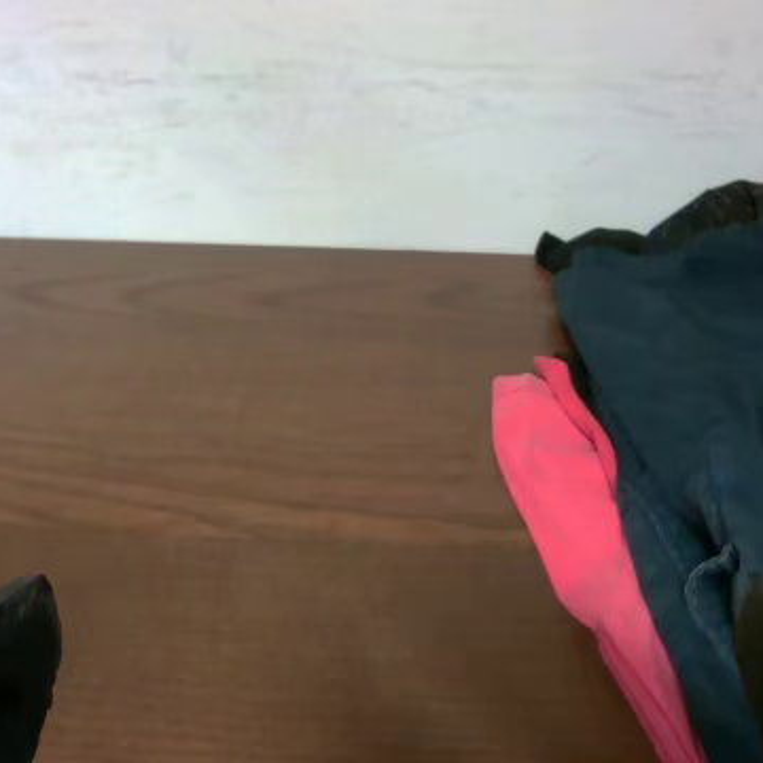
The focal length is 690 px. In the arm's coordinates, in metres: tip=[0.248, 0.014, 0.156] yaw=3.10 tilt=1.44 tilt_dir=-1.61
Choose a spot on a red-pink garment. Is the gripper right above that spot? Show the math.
Red-pink garment: pixel (579, 533)
Going straight down, the gripper lands: below the picture
Offset right in the picture: about 0.085 m
Offset up in the picture: about 0.175 m
Picture right, in the arm's axes = (cos(yaw), sin(yaw)) = (cos(3.10), sin(3.10)) = (-0.999, 0.042)
Picture up, in the arm's axes = (-sin(yaw), cos(yaw)) = (-0.042, -0.999)
Move = offset right * picture right + offset up * picture up = 0.085 * (-0.999, 0.042) + 0.175 * (-0.042, -0.999) = (-0.092, -0.171) m
New position = tip + move = (0.248, 0.014) + (-0.092, -0.171) = (0.156, -0.157) m
Distance to move = sqrt((-0.092)^2 + (-0.171)^2) = 0.194 m
Lined up (within 0.02 m)? 0.194 >= 0.02, so no
